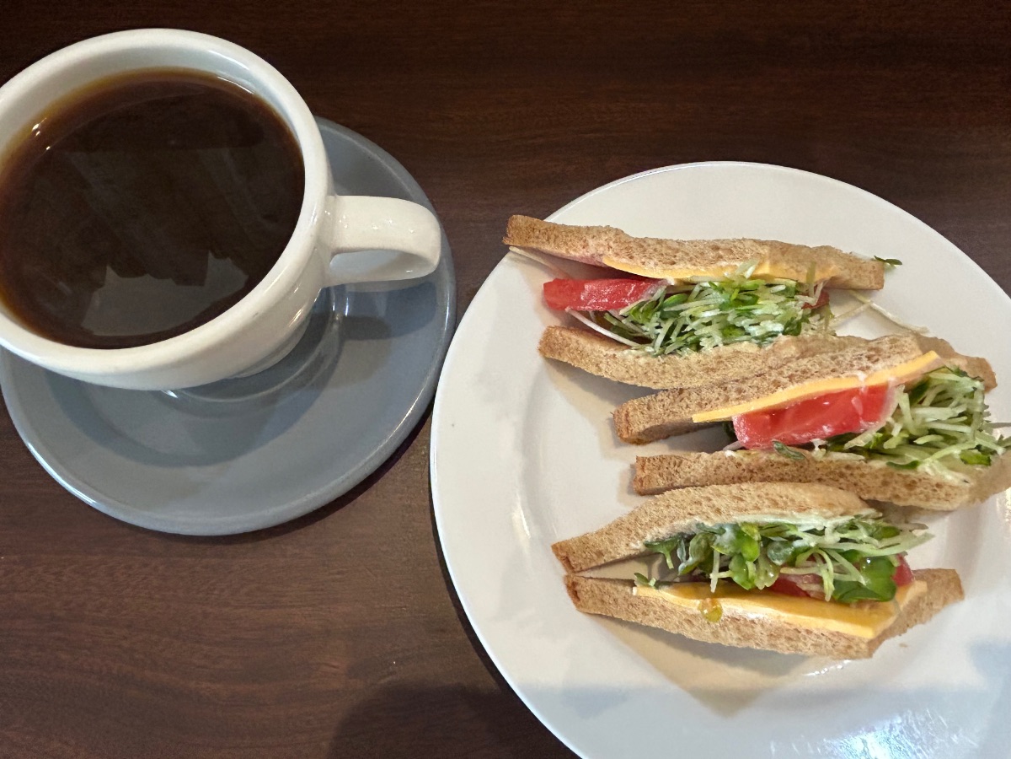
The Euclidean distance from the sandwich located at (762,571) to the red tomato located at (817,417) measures 5.5 cm.
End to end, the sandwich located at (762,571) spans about 13.5 cm.
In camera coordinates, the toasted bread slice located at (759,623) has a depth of 28.2 cm.
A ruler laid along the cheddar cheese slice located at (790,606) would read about 9.3 cm.
